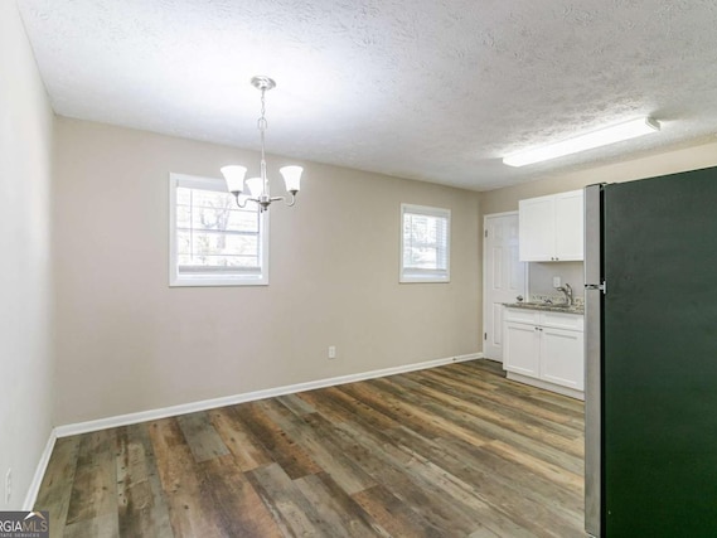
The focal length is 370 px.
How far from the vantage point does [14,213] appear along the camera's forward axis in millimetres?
1847

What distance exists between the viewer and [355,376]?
14.8 ft

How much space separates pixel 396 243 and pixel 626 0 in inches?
136

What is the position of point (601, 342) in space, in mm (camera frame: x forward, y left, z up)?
(1559, -1063, -319)

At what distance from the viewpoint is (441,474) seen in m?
2.42

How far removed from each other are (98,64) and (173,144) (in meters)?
1.22

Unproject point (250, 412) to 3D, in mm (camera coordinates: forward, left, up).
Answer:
(3500, 1018, -1358)

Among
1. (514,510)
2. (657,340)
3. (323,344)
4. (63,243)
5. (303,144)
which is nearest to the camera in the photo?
(657,340)

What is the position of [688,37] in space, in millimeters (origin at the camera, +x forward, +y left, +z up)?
(1856, -1733, 1215)

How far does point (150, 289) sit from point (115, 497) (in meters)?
1.70

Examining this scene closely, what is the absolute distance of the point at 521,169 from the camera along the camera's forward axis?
4370mm

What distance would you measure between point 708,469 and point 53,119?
4.44 meters

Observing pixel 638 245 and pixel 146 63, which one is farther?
pixel 146 63

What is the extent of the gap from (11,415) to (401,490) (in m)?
2.07

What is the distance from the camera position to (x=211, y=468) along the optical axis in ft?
8.32

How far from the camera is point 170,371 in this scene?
3462 millimetres

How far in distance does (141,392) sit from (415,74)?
3.42m

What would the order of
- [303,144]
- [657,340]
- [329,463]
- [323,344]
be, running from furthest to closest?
[323,344], [303,144], [329,463], [657,340]

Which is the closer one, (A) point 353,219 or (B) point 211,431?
(B) point 211,431

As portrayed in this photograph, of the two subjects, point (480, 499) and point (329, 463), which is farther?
point (329, 463)

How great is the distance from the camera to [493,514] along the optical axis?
2016 millimetres

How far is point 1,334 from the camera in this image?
5.36 ft

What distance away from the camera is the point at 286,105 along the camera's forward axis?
277 centimetres
